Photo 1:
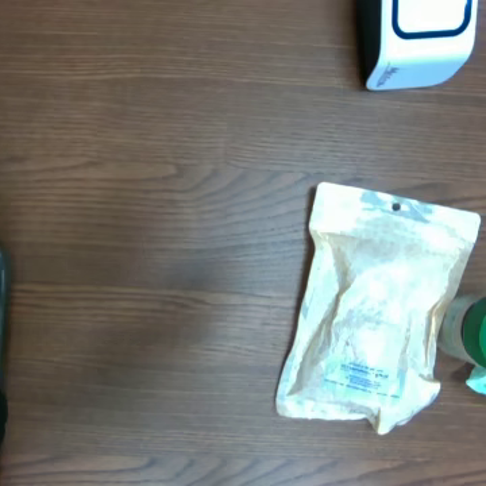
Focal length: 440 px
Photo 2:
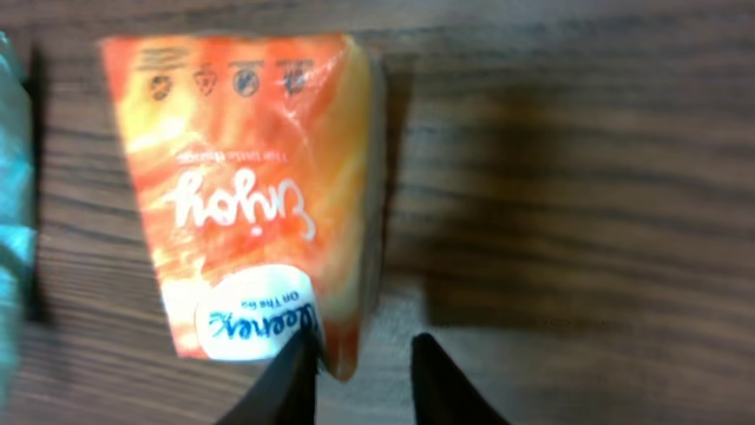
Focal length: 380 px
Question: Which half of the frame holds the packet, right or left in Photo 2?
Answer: left

